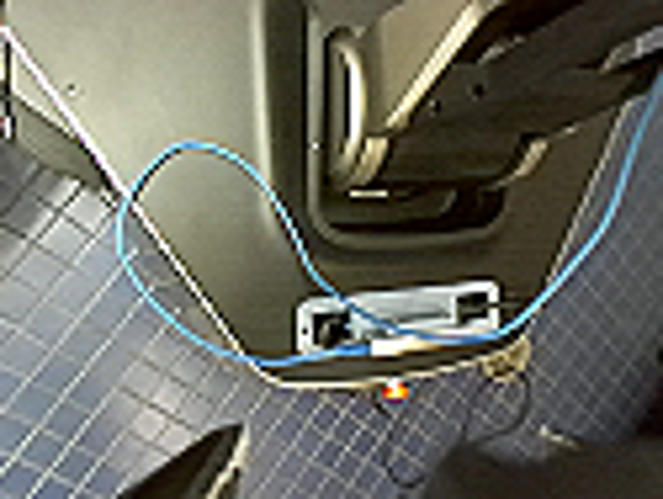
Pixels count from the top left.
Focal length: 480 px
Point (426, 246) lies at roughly 0.423 m from the camera.
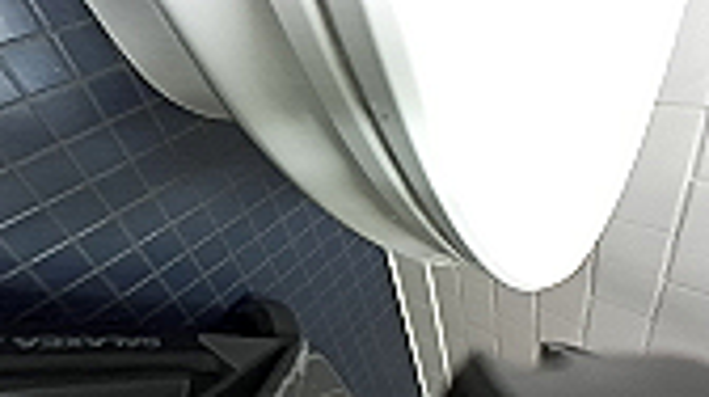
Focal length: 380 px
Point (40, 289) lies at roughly 0.456 m from the camera.
